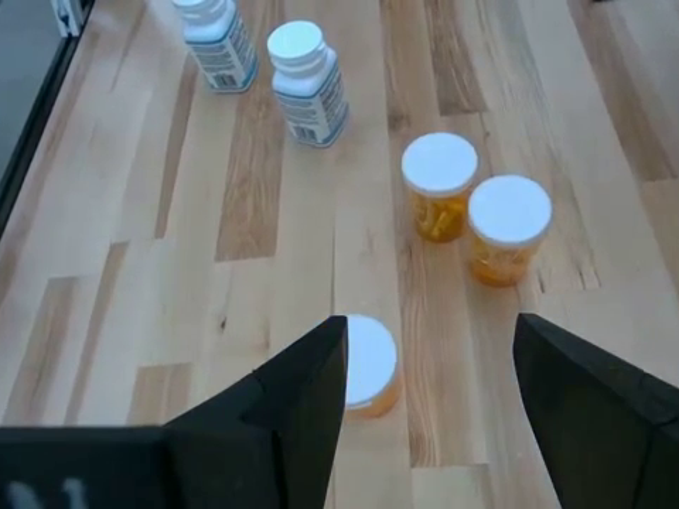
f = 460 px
Question: If the wrist camera were aimed at the white bottle seen at (303, 57), which way should it pan to aim at the white cap seen at (437, 156), right or left?
Answer: right

Question: An arrow drawn on the photo from the white cap seen at (437, 156) to the white bottle seen at (303, 57) points which way horizontally, right or left?
Answer: left

